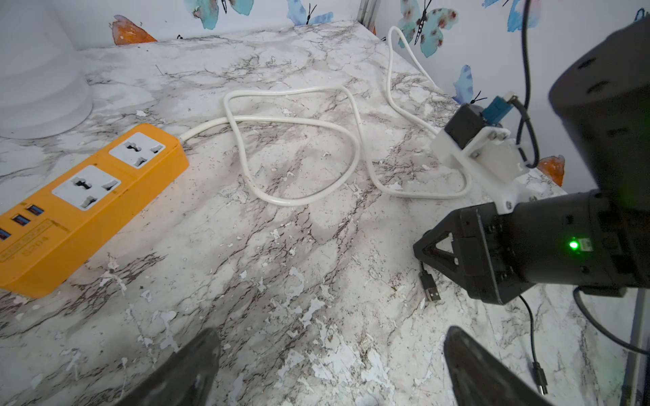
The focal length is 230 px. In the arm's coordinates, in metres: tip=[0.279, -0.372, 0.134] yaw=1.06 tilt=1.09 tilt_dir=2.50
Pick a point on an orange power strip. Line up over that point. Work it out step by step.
Orange power strip: at (57, 227)
Where the gripper would land: (294, 356)
Gap right in the image: about -0.190 m
Gap up in the image: about 0.075 m
Image right, in the arm's axes = (cos(yaw), sin(yaw)) = (cos(1.06), sin(1.06)) = (0.489, 0.872)
Image up, in the arm's axes = (-sin(yaw), cos(yaw)) = (-0.872, 0.489)
Move = gap right * image right + gap up * image up = -0.190 * (0.489, 0.872) + 0.075 * (-0.872, 0.489) = (-0.158, -0.129) m
Goal = tip + move = (0.279, -0.372) + (-0.158, -0.129) = (0.121, -0.501) m
Distance to move = sqrt((-0.158)^2 + (-0.129)^2) = 0.204 m
Lined up already (within 0.02 m)? 0.204 >= 0.02, so no
